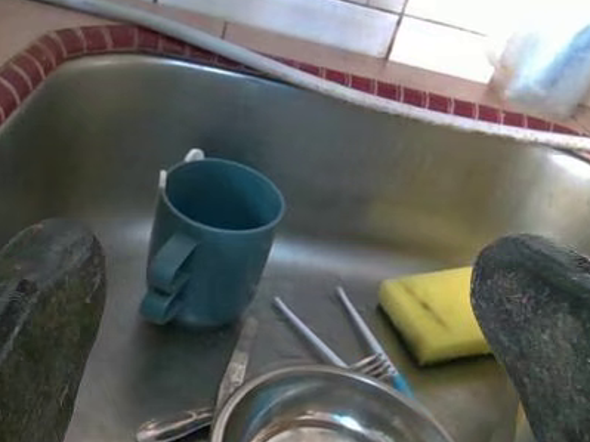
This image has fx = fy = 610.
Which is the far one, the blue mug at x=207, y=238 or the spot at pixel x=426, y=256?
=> spot at pixel x=426, y=256
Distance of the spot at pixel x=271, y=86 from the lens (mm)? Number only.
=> 406
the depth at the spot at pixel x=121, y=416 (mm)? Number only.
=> 329
